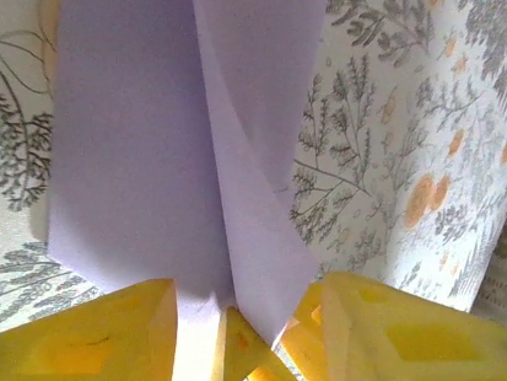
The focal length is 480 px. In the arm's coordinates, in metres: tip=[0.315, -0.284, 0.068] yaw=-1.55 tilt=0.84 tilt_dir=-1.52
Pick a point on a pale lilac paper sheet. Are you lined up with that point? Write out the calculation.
Pale lilac paper sheet: at (140, 189)
Going straight down, the gripper lands at: (103, 202)
Offset right in the image ≈ 0.011 m
Offset up in the image ≈ -0.001 m
Image right, in the arm's axes = (cos(yaw), sin(yaw)) = (cos(-1.55), sin(-1.55)) = (0.021, -1.000)
Image up, in the arm's axes = (-sin(yaw), cos(yaw)) = (1.000, 0.021)
Move = offset right × image right + offset up × image up = 0.011 × (0.021, -1.000) + (-0.001) × (1.000, 0.021) = (-0.001, -0.011) m
Target = tip + move = (0.315, -0.284) + (-0.001, -0.011) = (0.314, -0.295) m
Length of the move = √((-0.001)² + (-0.011)²) = 0.011 m
Lined up (within 0.02 m)? 0.011 < 0.02, so yes
